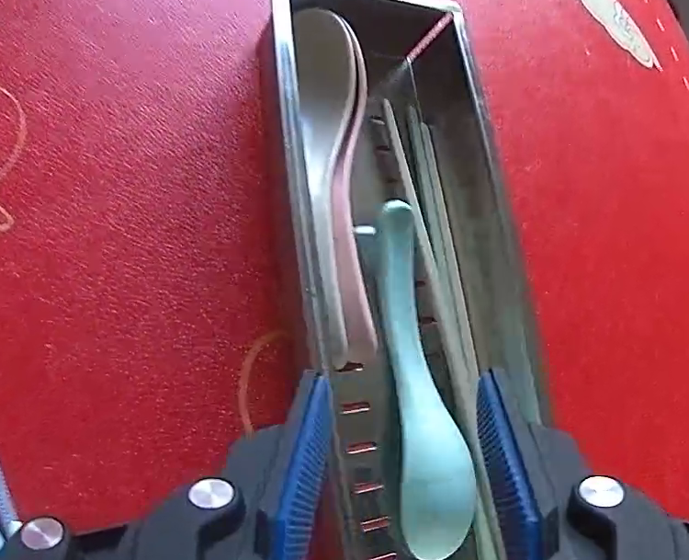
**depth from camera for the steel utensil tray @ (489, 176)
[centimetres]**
Somewhere near 23.0cm.

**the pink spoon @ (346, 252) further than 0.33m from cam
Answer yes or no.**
no

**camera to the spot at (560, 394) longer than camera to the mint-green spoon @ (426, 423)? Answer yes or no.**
yes

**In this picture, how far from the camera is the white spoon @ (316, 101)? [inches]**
The white spoon @ (316, 101) sits about 8.9in away.

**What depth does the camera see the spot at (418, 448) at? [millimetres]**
Somewhere near 208mm.

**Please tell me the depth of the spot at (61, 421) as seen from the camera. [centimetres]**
Its depth is about 17.5cm.

